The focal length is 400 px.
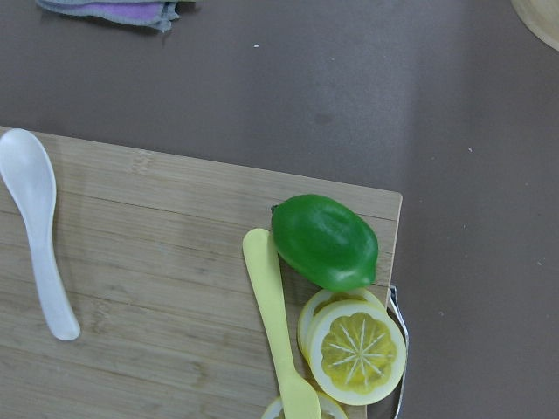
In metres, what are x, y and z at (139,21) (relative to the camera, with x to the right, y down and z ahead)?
(-0.114, -0.151, 0.325)

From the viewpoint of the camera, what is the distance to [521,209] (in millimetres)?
285

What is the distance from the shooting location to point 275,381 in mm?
258

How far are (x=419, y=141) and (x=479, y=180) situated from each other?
0.050m

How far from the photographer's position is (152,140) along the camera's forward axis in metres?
0.312

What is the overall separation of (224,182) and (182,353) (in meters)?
0.118

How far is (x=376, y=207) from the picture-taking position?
275mm

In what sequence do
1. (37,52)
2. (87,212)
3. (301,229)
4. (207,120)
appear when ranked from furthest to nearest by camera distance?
1. (37,52)
2. (207,120)
3. (87,212)
4. (301,229)

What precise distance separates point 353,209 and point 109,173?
17.6 cm

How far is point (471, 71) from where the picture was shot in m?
0.306

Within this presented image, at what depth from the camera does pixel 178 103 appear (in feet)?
1.039

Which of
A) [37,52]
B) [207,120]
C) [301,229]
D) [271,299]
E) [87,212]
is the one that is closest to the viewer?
[301,229]

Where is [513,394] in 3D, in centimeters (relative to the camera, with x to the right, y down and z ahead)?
(15.2, 12.2, 26.3)

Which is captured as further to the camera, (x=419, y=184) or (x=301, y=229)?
(x=419, y=184)

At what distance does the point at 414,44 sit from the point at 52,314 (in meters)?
0.324

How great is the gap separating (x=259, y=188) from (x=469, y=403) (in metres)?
0.199

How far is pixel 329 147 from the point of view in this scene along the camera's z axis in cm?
30.2

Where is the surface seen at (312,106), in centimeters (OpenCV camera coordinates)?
(2.4, -7.8, 30.9)

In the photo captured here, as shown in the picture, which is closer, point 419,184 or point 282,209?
point 282,209

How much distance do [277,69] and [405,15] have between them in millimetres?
110

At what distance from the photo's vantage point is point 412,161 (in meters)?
0.296

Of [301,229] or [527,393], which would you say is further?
[527,393]

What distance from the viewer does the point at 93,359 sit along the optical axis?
268 mm
